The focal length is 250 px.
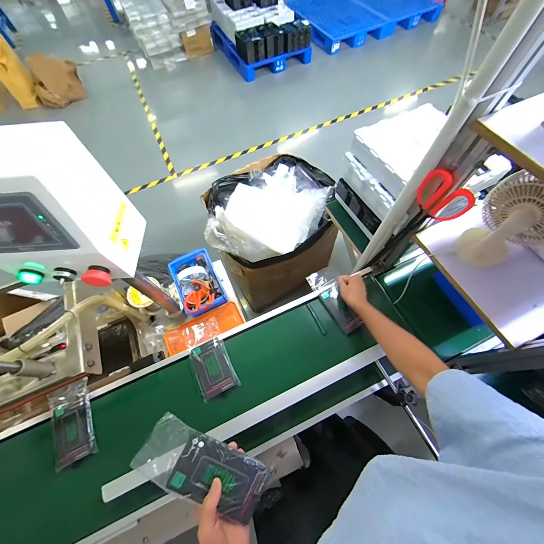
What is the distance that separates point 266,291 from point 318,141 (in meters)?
1.668

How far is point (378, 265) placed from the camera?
2.633ft

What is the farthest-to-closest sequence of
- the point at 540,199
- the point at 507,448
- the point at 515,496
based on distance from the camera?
the point at 540,199, the point at 507,448, the point at 515,496

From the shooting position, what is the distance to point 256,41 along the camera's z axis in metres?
2.110

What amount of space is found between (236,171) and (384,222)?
32.57 inches

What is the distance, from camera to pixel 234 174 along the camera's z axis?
1237 mm

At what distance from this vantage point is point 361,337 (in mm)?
717

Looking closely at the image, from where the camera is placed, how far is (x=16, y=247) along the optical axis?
0.326m

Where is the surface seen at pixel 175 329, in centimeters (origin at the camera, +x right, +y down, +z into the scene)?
(-29.1, 17.4, 75.1)

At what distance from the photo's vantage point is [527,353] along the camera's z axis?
478 mm

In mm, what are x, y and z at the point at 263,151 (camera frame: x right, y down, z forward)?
(-70, -1004, 2070)

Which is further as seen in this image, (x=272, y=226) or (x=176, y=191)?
(x=176, y=191)

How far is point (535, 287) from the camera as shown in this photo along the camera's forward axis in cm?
56.7

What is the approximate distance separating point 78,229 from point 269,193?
93.5 cm

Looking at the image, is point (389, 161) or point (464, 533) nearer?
point (464, 533)

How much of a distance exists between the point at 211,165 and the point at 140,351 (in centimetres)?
169.2

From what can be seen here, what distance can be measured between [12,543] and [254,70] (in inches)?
128.89

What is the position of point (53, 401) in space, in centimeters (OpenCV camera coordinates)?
(-55.3, 32.7, 62.5)

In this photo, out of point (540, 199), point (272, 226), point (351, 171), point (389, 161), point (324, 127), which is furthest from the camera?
point (324, 127)

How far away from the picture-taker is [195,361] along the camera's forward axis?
2.121 ft

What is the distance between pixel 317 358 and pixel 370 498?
1.529 feet

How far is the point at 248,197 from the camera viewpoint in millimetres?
1126

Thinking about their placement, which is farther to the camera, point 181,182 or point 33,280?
point 181,182
